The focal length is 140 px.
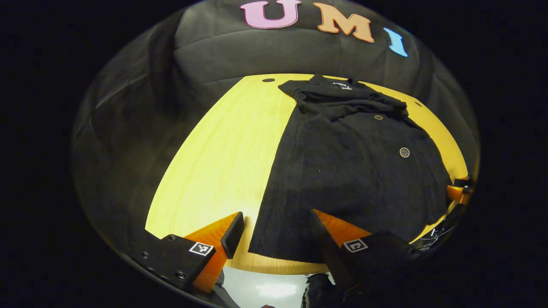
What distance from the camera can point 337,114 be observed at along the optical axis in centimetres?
23.7

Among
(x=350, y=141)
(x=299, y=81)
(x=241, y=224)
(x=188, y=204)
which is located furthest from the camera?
(x=299, y=81)

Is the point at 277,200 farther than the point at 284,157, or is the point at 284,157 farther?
the point at 284,157

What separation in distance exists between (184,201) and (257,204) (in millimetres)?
104

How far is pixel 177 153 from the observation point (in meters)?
0.212

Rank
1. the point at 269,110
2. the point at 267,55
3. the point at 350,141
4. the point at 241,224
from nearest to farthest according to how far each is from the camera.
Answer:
the point at 241,224 → the point at 350,141 → the point at 269,110 → the point at 267,55

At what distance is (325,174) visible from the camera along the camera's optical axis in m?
0.162

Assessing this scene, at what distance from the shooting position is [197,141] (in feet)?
0.754

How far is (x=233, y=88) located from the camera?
0.427m

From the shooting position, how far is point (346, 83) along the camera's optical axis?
0.368 metres

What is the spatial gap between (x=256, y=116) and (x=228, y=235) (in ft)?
0.796

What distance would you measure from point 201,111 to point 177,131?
0.244 metres

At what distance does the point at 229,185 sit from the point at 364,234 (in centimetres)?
16.0

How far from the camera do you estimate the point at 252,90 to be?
395 millimetres

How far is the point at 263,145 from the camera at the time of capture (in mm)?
208

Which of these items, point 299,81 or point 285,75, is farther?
point 285,75

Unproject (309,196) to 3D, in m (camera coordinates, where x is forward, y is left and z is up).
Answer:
(0.146, -0.041, -0.053)

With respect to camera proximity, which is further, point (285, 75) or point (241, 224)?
point (285, 75)

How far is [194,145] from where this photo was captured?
0.730ft

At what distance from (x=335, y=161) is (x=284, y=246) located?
0.443 feet

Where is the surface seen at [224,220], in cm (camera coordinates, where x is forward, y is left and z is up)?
(11.3, 4.8, -7.2)

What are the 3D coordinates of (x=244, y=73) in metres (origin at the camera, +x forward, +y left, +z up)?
(0.570, 0.151, 0.481)

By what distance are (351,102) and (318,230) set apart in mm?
286
